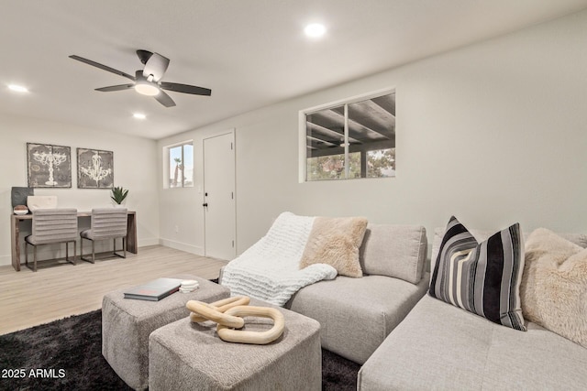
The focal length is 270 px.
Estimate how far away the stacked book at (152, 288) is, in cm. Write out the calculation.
Opposite edges: (125, 298), (182, 279)
Actual span ≈ 35.7 cm
Span in pixels = √((182 - 125)² + (298 - 279)²) = 60 px
Depth = focal length × actual span / span in pixels = 270 × 35.7 / 60 = 160.7 cm
